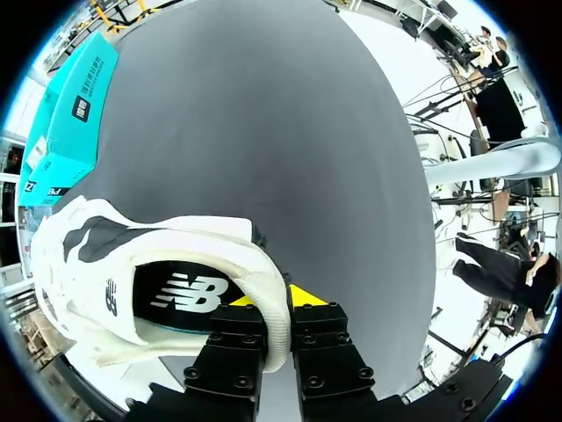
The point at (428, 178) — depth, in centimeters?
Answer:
The point at (428, 178) sits about 64.9 centimeters away.
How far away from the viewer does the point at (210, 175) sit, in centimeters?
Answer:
I'd estimate 26.3 centimeters.
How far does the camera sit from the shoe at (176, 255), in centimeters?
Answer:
It's roughly 8.0 centimeters from the lens.
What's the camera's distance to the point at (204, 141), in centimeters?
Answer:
26.0 centimeters.
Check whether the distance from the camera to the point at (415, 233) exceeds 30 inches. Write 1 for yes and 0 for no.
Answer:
0
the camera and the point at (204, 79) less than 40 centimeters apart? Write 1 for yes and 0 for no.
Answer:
1
